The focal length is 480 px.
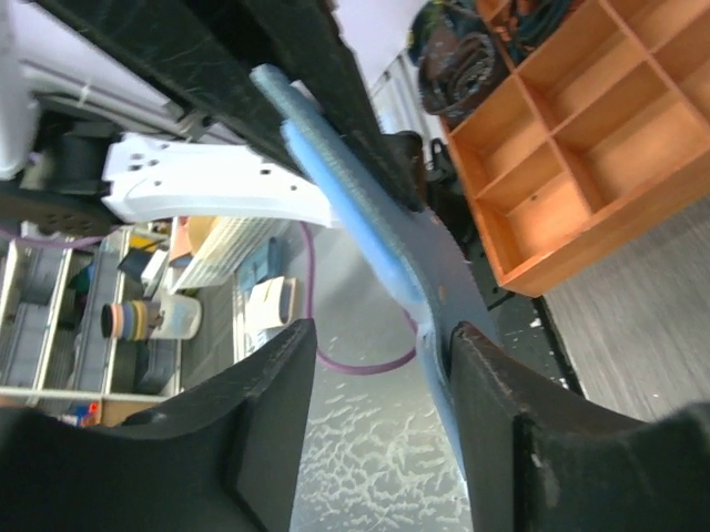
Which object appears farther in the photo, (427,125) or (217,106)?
(427,125)

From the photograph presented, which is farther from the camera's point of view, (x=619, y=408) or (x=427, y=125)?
(x=427, y=125)

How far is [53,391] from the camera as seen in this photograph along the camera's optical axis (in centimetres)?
335.7

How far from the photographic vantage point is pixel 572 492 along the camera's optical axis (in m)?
0.052

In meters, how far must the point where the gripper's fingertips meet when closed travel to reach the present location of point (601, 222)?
0.238

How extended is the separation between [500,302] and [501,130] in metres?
0.168

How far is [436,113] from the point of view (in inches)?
18.21

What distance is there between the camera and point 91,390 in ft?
11.502

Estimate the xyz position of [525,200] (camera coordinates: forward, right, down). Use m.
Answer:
(0.425, 0.155, -0.060)

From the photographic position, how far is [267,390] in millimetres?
91

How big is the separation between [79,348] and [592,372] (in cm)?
393.3

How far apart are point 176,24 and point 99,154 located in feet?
1.035

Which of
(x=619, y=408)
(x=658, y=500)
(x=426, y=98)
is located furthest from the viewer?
(x=426, y=98)

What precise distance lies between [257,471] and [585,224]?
1.003 ft

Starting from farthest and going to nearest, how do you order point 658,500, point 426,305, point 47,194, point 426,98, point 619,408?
point 426,98 → point 47,194 → point 619,408 → point 426,305 → point 658,500

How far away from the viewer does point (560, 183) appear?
0.399 m

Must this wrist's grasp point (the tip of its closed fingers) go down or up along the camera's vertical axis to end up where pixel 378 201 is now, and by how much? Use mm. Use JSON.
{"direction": "up", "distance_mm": 40}

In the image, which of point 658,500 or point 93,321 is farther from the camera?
point 93,321

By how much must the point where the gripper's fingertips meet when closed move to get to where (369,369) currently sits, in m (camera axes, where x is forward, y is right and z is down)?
(0.405, 0.011, 0.100)

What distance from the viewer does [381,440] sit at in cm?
51.2

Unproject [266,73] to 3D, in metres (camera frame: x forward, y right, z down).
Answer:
(0.138, -0.025, -0.054)

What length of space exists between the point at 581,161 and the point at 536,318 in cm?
13.4

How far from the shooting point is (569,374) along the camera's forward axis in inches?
14.19

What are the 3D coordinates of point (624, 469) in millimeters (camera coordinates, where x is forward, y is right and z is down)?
(44, 26, 20)

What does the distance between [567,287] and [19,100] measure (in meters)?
0.410

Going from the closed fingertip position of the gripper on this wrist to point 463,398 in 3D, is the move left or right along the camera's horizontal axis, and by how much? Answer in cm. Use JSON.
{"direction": "right", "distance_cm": 1.9}

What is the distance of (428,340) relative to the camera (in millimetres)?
135
